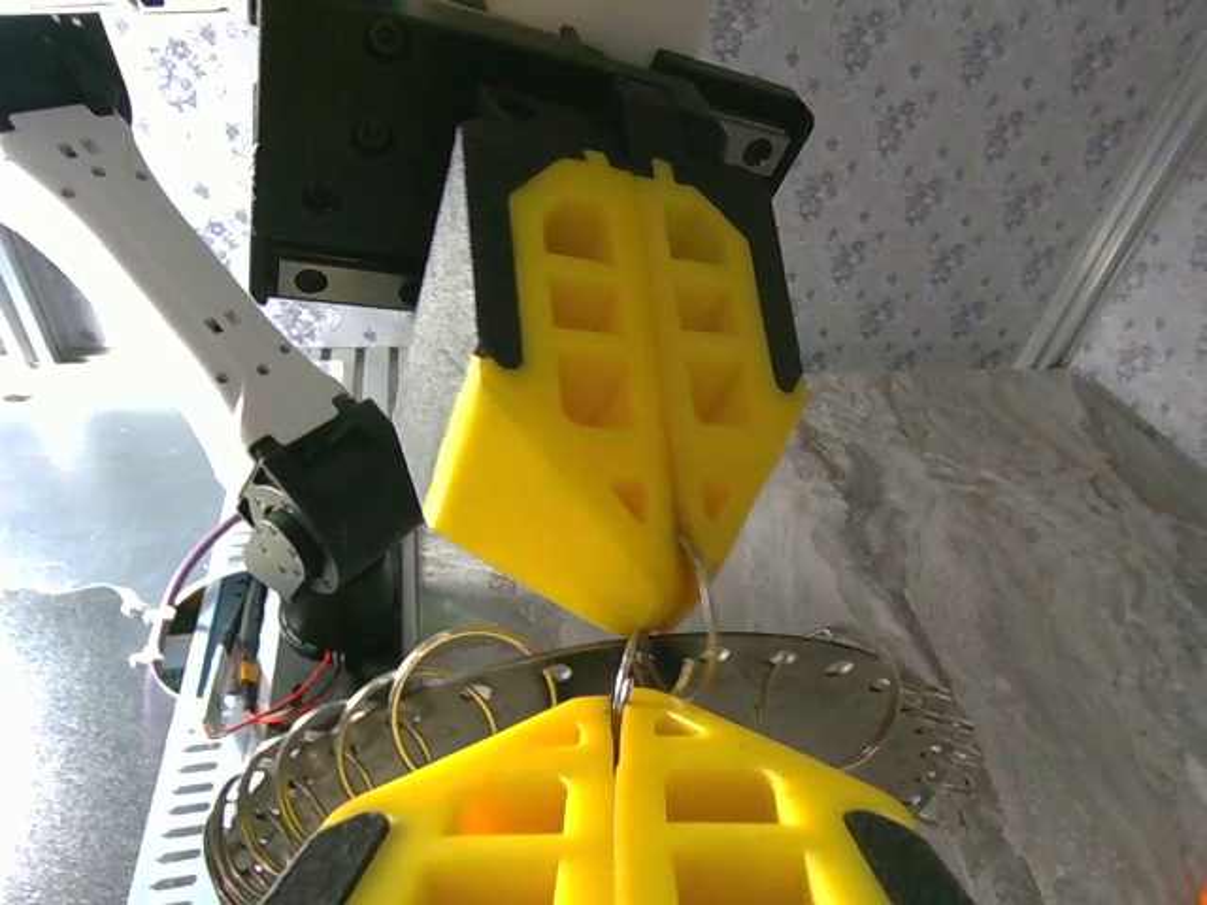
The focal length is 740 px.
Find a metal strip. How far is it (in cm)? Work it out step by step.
Position in the image: (1179, 123)
Edges: (1112, 202), (1151, 225)
Apparent span = √((1151 - 1112)² + (225 - 202)²) = 45 px
True span ≈ 4.5 cm
Depth = focal length · true span / apparent span = 740 · 4.5 / 45 = 74.0 cm
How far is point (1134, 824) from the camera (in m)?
0.410
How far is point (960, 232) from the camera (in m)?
0.744
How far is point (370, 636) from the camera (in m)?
0.421
